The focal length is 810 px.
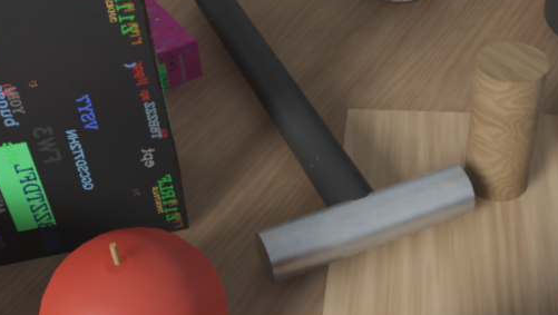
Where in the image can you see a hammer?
(323, 161)

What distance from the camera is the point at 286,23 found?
578 mm

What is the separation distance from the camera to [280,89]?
0.477 m

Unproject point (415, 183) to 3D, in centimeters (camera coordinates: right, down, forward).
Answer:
(6.9, 1.3, 40.9)

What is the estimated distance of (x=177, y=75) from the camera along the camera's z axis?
1.729 feet

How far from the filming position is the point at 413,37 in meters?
0.554

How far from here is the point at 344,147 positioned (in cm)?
47.3

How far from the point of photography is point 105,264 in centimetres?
32.4

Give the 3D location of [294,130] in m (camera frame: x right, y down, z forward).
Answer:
(0.009, -0.015, 0.453)

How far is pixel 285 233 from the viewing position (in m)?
0.390

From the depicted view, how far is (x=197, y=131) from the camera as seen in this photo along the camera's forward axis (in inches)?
19.50
